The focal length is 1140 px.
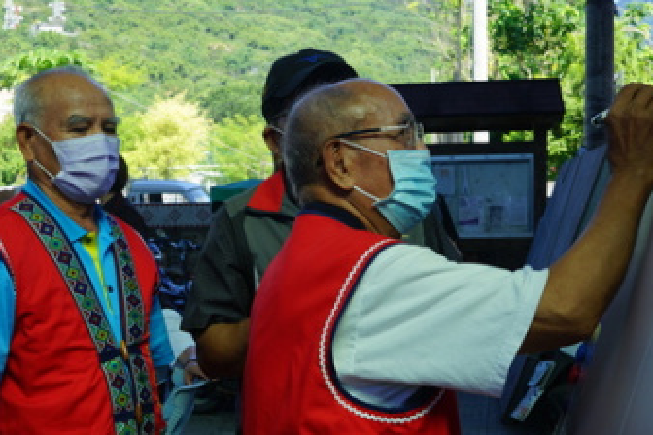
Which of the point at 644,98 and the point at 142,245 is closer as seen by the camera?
the point at 644,98

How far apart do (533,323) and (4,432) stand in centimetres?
146

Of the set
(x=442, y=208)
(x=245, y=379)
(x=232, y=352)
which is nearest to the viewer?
(x=245, y=379)

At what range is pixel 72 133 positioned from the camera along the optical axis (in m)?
2.89

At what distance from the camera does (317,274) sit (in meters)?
1.76

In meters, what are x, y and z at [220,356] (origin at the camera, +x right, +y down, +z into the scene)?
(-0.25, 0.33, 2.69)

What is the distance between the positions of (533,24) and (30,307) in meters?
27.2

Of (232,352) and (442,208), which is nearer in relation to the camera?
(232,352)

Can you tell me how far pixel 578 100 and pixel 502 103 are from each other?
20.2 metres

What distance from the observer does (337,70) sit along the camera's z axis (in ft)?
10.8

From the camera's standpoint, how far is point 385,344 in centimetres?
165

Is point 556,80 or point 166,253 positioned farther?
point 166,253

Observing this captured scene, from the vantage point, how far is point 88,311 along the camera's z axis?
2.63m

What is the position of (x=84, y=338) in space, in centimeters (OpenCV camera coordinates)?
(-56, 28, 261)

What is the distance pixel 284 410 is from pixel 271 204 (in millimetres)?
1155

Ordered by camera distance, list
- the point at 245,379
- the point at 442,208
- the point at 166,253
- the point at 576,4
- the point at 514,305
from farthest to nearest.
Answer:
the point at 576,4
the point at 166,253
the point at 442,208
the point at 245,379
the point at 514,305

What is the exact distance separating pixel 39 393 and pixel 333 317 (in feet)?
3.61

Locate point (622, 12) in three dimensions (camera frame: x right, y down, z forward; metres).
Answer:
(7.72, -5.34, 30.79)

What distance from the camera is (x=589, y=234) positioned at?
1.57 m

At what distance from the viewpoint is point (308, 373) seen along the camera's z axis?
1745 mm

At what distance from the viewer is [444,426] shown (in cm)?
177

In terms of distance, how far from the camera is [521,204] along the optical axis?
30.1 feet

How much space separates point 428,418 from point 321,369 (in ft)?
0.59
